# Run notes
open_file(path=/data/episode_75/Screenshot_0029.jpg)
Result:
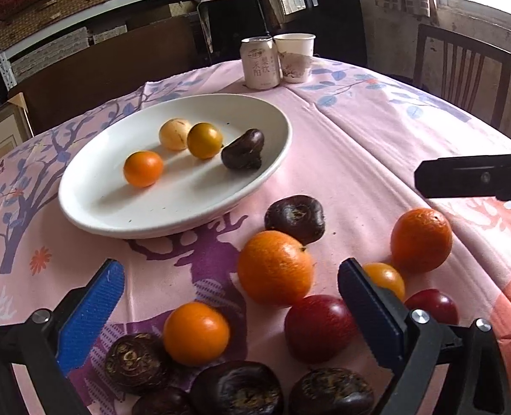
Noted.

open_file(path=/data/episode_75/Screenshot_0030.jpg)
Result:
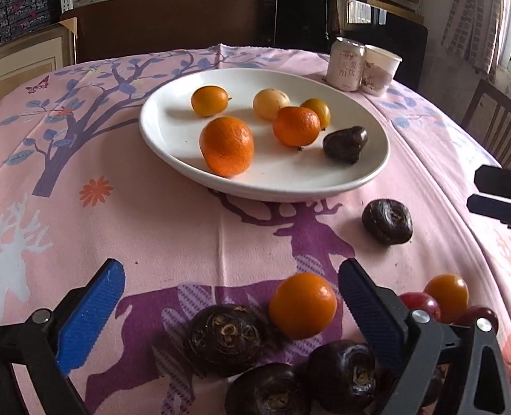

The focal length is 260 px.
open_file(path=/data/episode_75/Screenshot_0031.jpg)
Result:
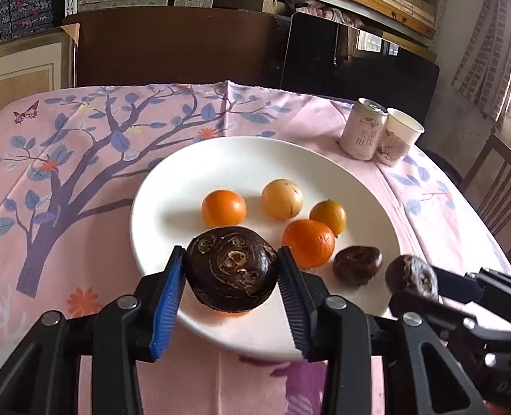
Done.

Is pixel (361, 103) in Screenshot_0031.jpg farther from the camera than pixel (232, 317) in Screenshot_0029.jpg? Yes.
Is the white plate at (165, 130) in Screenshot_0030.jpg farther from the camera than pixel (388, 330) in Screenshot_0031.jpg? Yes.
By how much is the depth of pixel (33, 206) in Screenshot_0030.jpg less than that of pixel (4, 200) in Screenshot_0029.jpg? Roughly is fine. 11 cm.
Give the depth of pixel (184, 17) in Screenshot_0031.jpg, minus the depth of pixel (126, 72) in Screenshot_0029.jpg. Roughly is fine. -12 cm.
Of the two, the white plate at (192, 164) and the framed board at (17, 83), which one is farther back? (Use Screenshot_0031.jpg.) The framed board.
